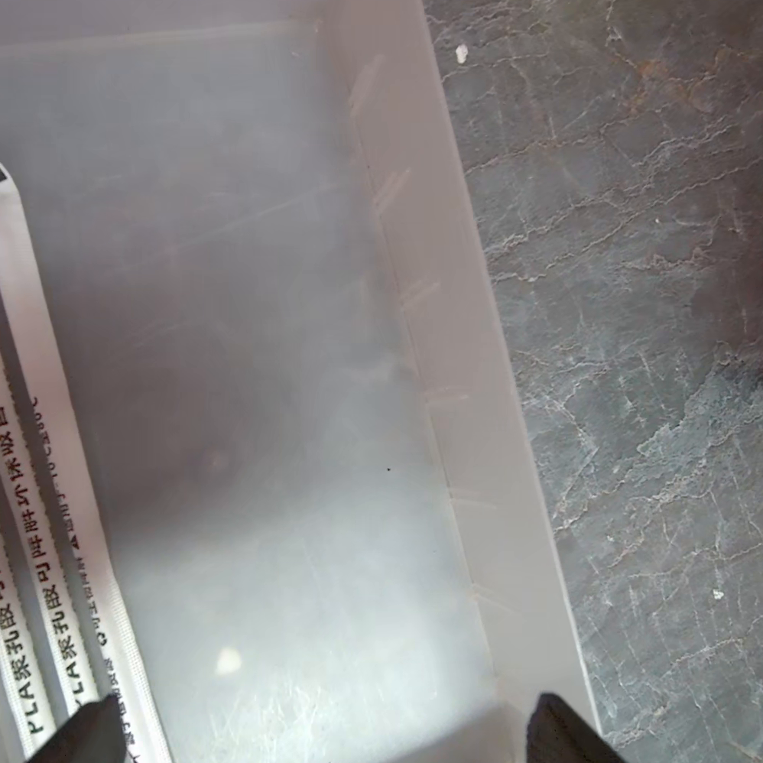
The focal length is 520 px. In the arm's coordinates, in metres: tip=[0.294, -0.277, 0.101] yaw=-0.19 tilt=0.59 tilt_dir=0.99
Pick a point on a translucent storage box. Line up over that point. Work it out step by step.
Translucent storage box: at (216, 131)
Spot straight below the gripper: (259, 608)
Gap right in the picture ~ -0.017 m
Gap up in the picture ~ 0.156 m
Picture right, in the arm's axes = (cos(yaw), sin(yaw)) = (cos(-0.19), sin(-0.19)) = (0.982, -0.189)
Picture up, in the arm's axes = (-sin(yaw), cos(yaw)) = (0.189, 0.982)
Move = gap right * picture right + gap up * picture up = -0.017 * (0.982, -0.189) + 0.156 * (0.189, 0.982) = (0.013, 0.156) m
Target = tip + move = (0.294, -0.277) + (0.013, 0.156) = (0.307, -0.121) m
Distance to move = sqrt(0.013**2 + 0.156**2) = 0.157 m
Lined up before the move (within 0.02 m)? 0.157 >= 0.02, so no
